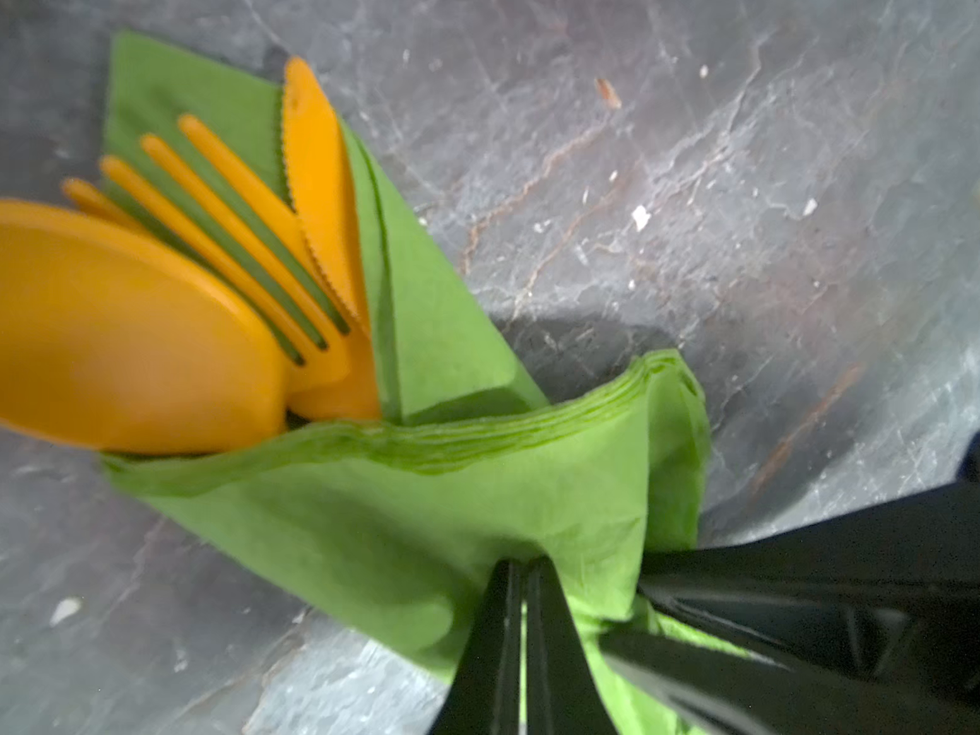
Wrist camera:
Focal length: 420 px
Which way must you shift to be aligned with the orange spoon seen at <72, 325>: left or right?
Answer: left
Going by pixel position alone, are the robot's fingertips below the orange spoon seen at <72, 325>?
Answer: yes
